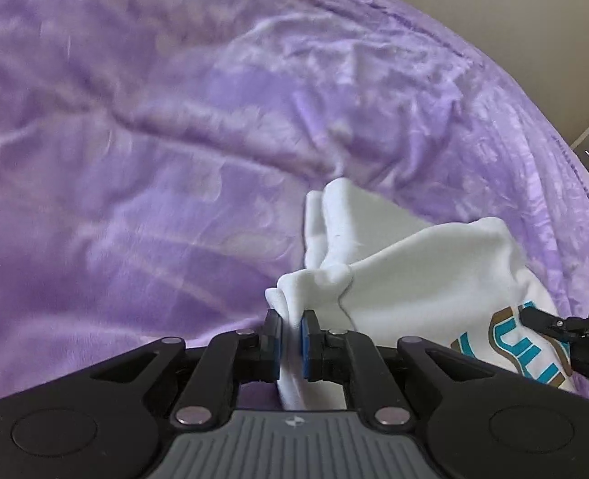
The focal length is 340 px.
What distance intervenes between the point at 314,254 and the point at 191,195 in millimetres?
77

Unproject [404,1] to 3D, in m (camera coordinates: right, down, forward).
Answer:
(0.569, -1.225, 1.355)

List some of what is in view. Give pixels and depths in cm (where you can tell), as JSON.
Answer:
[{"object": "beige wall", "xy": [542, 2]}, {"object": "small white garment", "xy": [419, 269], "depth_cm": 19.4}, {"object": "purple blanket", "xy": [134, 137], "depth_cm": 18.9}]

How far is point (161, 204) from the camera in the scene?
0.174 metres

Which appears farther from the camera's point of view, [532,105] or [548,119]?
[548,119]

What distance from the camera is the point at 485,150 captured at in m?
0.430

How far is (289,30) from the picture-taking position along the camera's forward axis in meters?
0.331

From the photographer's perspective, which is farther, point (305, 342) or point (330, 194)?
point (330, 194)

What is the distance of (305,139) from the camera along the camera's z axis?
24.3cm

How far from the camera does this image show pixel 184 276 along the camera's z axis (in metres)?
0.156

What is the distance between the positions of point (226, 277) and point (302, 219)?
63 mm

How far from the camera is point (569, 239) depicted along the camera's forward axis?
443 mm

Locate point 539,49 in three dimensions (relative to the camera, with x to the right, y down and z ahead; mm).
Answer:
(1554, -1195, 1456)

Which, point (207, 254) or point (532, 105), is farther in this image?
point (532, 105)

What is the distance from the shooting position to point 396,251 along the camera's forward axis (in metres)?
0.186

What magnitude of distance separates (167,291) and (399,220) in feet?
0.495

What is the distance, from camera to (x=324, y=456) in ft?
0.163

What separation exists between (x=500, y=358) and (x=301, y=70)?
300mm
